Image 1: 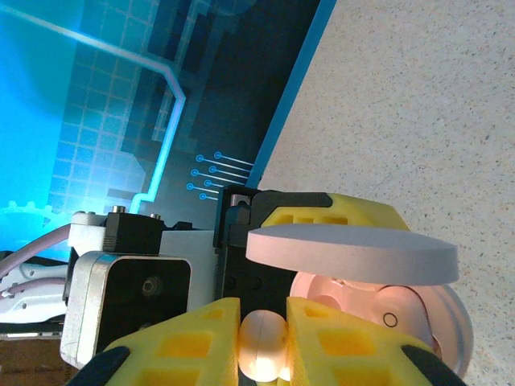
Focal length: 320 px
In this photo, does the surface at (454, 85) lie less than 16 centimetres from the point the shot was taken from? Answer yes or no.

no

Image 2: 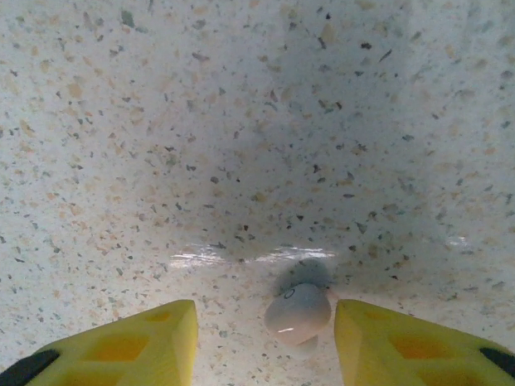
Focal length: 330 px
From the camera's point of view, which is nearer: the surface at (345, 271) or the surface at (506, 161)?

surface at (506, 161)

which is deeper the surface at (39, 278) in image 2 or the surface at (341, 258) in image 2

surface at (39, 278) in image 2

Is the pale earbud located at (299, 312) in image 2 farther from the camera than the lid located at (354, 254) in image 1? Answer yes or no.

yes

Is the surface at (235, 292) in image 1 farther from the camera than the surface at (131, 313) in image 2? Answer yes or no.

yes

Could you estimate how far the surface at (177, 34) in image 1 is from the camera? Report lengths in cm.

60.1

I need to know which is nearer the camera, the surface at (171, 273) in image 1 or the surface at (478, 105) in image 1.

surface at (171, 273) in image 1

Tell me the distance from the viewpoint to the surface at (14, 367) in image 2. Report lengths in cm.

5.9

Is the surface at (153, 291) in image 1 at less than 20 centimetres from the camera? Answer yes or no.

yes

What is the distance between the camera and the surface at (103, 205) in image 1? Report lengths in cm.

69.2

